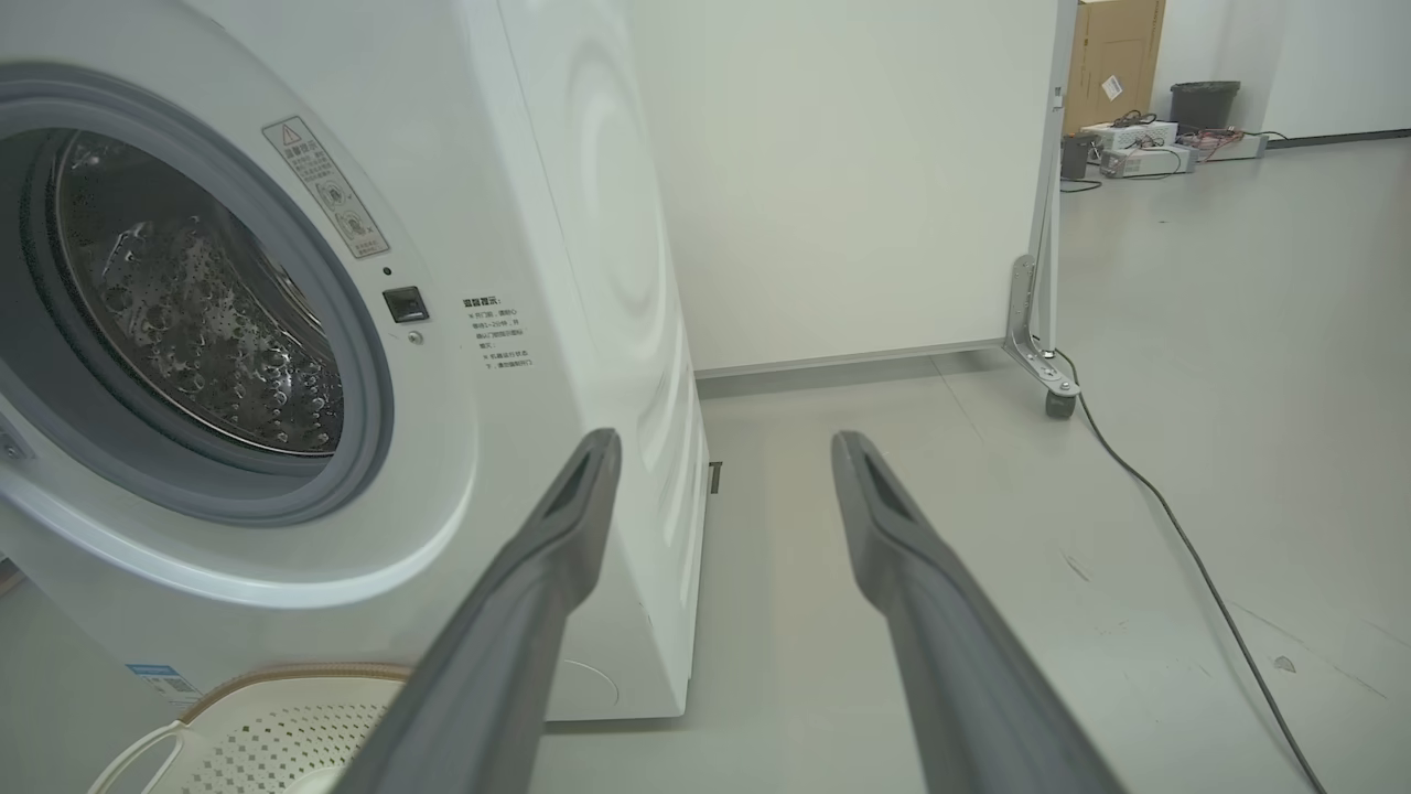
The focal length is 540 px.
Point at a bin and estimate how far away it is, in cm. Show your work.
Position in the image: (1202, 105)
Opposite edges: (1170, 109), (1232, 106)
Size in the image = √((1232 - 1170)² + (109 - 106)²) = 62 px
Real size ≈ 29.2 cm
Depth = focal length · real size / size in the image = 540 · 29.2 / 62 = 254.3 cm
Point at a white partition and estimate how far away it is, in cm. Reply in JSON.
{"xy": [860, 175], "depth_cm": 83.8}
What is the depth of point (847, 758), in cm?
50.9
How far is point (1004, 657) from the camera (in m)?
0.066
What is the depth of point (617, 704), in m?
0.538
